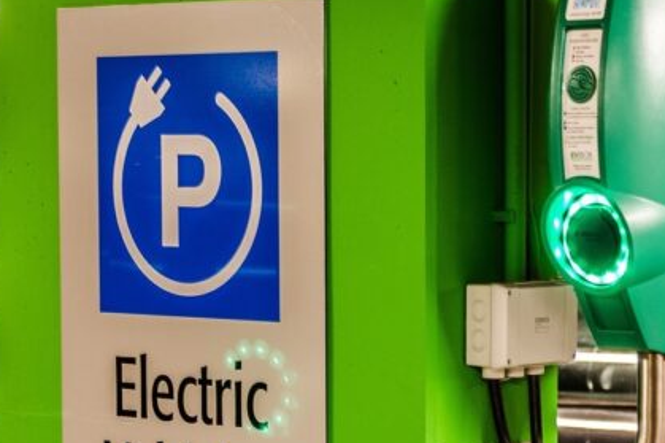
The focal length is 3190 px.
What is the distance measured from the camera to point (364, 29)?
5.03m

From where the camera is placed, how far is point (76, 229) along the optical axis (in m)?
5.58

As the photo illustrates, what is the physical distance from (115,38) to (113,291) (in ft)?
1.43

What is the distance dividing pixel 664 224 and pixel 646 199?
0.04m

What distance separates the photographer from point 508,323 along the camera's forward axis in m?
5.02

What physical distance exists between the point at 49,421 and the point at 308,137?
2.85 ft

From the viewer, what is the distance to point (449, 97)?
499cm

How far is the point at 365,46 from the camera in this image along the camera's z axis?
198 inches

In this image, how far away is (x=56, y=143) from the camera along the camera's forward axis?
18.5ft

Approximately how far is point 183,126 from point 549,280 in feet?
2.19

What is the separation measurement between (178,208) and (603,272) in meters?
0.96

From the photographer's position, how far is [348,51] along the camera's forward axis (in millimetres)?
5070

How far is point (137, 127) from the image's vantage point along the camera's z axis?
5.45 meters

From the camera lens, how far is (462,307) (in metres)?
5.05

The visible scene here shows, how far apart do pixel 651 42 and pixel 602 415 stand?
5.04 metres

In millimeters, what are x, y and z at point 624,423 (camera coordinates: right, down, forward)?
(867, 598, 9453)

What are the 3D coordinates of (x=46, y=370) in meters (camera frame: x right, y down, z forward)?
(-0.51, 0.27, 5.68)

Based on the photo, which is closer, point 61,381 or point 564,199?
point 564,199

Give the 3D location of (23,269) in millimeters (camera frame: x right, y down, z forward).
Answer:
(-557, 86, 5731)
